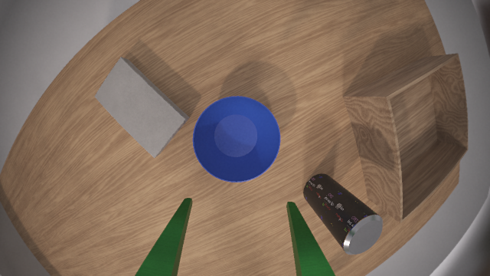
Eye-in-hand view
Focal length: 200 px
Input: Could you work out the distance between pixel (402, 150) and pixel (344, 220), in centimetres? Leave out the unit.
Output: 23.8
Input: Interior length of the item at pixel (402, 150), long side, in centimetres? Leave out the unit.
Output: 23.9
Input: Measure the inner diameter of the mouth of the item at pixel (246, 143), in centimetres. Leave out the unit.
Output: 10.0
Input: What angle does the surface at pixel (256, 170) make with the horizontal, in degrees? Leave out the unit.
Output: 61
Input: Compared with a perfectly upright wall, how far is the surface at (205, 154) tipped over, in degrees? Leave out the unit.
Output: 33
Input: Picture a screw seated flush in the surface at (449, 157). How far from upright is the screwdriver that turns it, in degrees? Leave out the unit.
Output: 90
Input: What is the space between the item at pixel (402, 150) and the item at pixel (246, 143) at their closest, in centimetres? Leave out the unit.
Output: 11.8
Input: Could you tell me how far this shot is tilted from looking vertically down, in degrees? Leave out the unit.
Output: 12
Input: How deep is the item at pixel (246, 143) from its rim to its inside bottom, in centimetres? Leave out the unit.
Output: 3.2
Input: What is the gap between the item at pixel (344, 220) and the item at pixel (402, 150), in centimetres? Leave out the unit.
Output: 6.2
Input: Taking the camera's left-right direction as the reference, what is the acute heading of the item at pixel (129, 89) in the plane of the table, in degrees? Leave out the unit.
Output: 43
